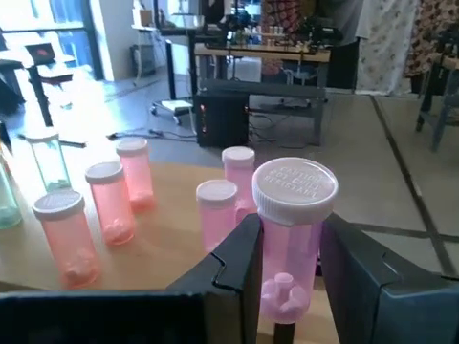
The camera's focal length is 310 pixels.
**If you reflected this image in a mirror held along its side edge, would the reflection show the pink medicine bottle seen at (58, 206) to the right or left of the magenta bottle seen at (236, 156)?**
right

**Which of the pink medicine bottle seen at (58, 206) or the magenta bottle seen at (236, 156) would a right-to-left scan of the image pass over first?**
the magenta bottle

